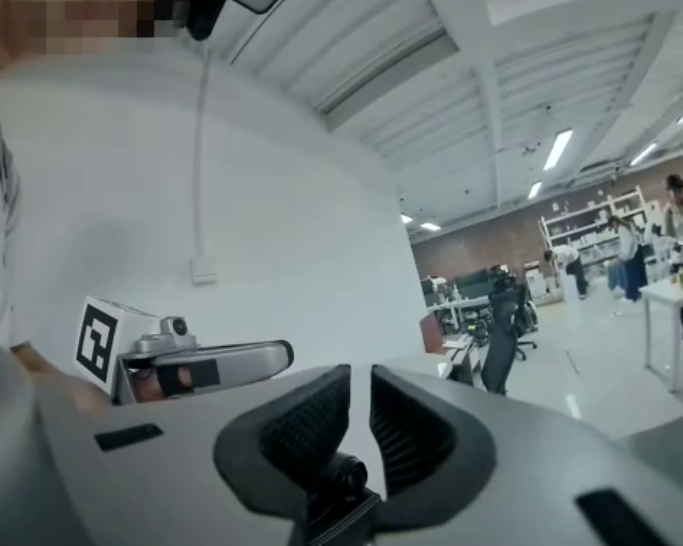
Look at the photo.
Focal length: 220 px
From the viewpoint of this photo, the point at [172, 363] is 145 mm away.
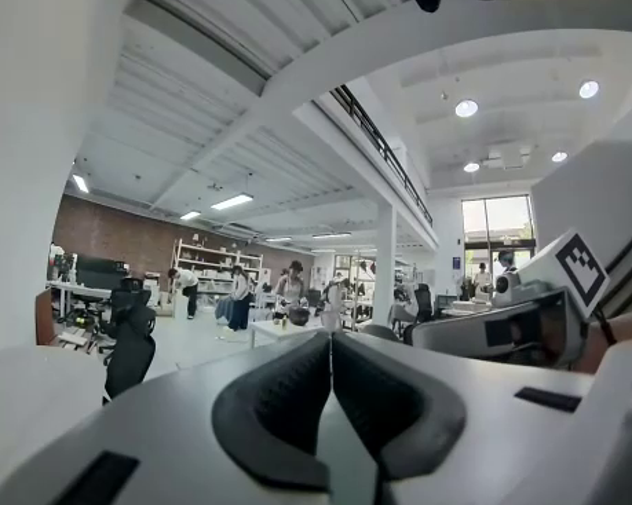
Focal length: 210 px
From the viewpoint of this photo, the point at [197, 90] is 1372 mm away.
